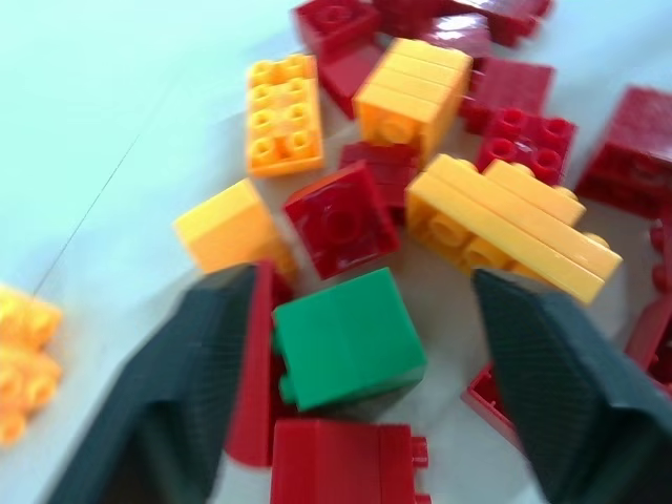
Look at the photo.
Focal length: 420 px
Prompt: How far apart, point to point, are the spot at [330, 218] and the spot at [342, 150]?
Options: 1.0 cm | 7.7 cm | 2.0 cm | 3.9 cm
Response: 3.9 cm

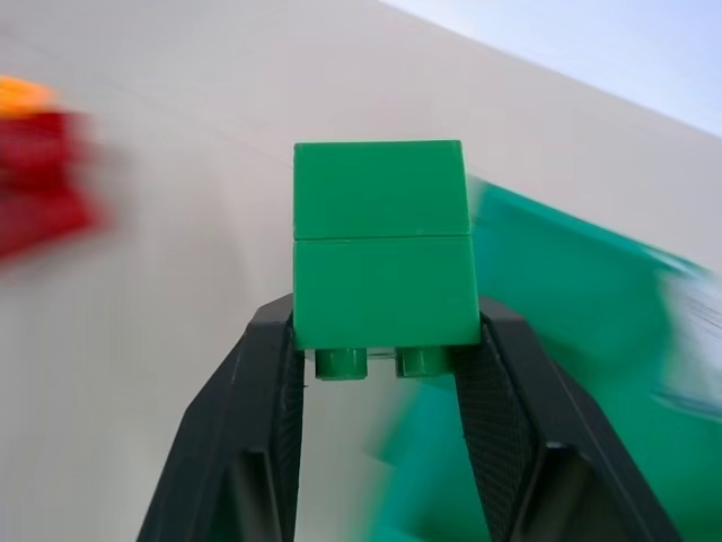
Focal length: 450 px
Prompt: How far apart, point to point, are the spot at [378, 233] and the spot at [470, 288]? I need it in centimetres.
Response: 1.9 cm

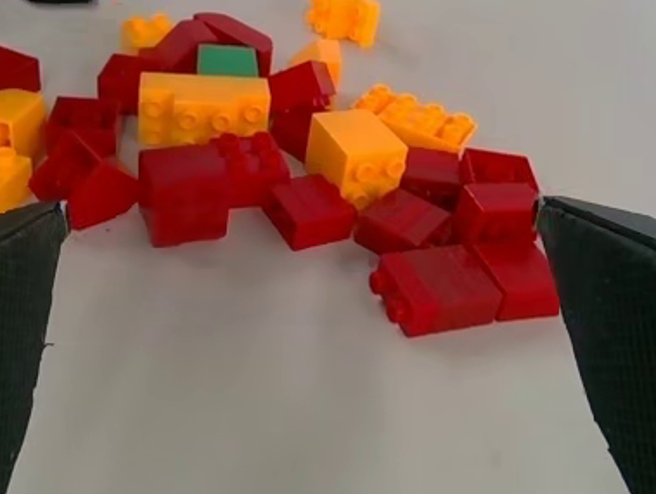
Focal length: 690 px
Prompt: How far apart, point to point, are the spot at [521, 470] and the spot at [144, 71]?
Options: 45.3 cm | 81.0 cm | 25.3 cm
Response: 25.3 cm

